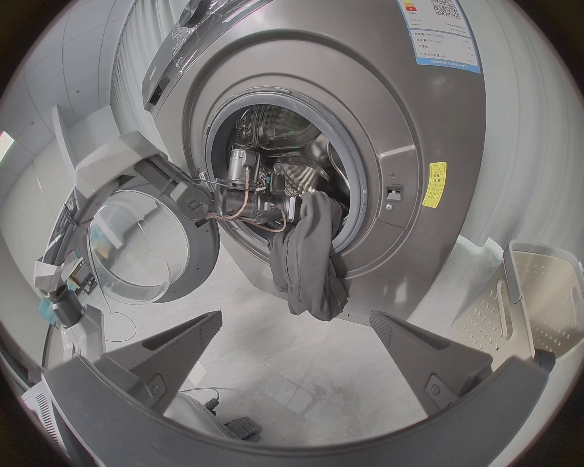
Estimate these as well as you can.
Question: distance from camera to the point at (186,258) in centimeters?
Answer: 38.8cm

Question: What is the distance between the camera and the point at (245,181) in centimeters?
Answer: 24.6cm

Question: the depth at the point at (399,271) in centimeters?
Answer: 23.9cm

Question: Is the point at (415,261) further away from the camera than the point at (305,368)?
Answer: no

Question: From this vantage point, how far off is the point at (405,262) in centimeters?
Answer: 22.1cm

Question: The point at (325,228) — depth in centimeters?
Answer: 26.9cm

